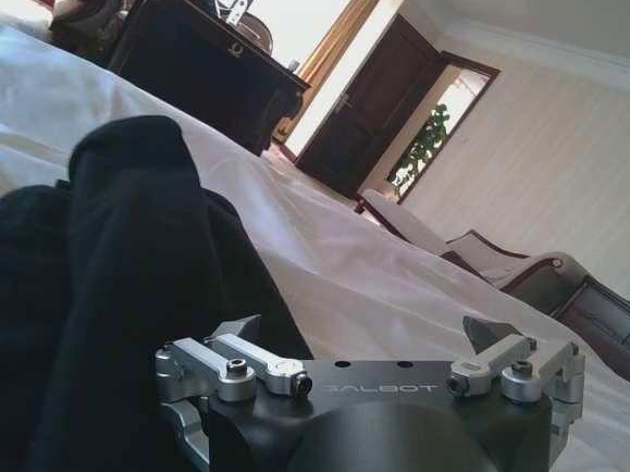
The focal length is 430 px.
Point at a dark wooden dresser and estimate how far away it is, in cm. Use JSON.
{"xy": [180, 53], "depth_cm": 261.3}
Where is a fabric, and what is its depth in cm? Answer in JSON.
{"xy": [322, 60], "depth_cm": 476.7}
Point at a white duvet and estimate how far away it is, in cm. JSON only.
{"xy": [378, 307], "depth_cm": 38.6}
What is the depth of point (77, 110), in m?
0.337
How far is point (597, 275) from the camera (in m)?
3.132
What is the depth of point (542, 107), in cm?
388.9
